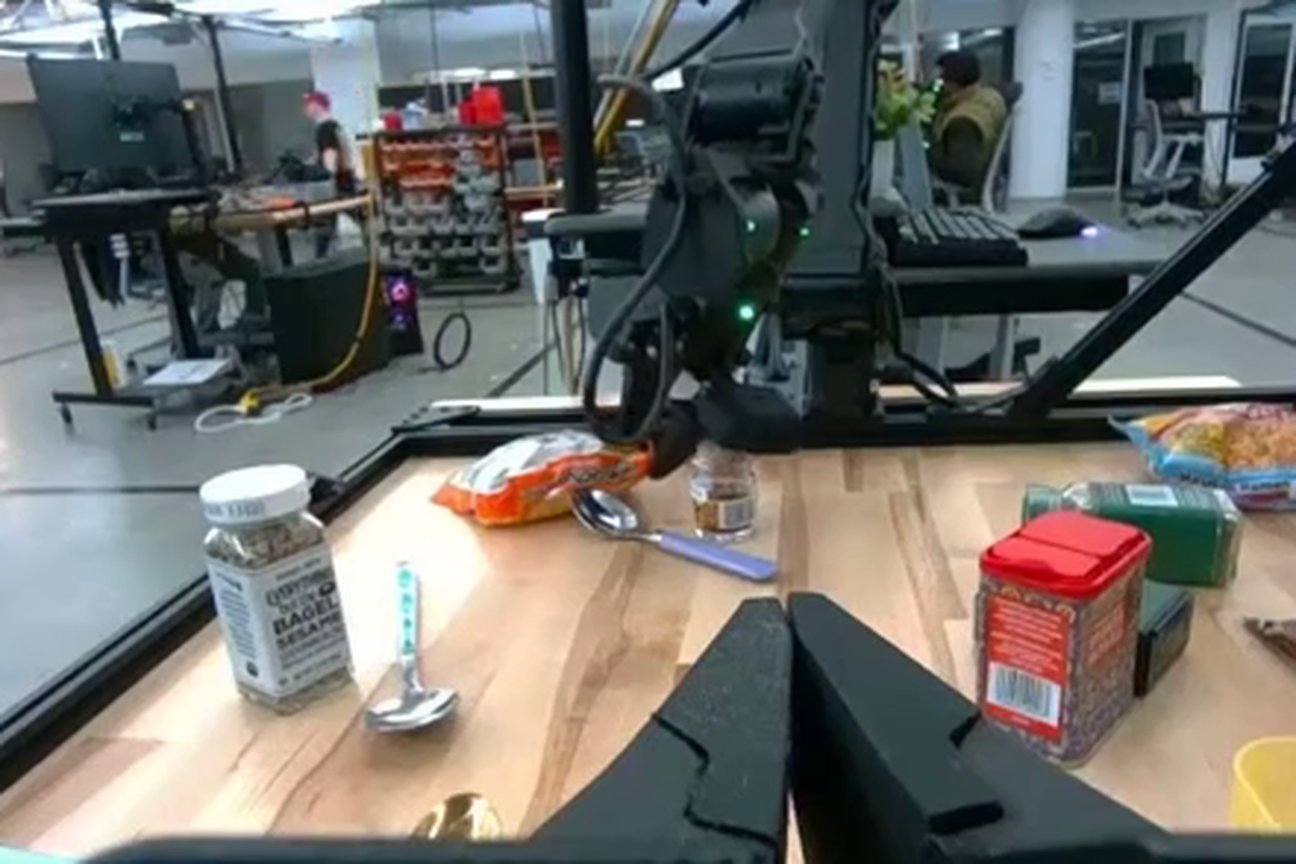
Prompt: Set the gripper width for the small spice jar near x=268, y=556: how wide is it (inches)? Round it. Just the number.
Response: 2

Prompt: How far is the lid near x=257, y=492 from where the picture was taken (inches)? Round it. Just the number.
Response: 17

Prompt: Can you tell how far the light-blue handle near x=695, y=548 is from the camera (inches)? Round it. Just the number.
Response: 23

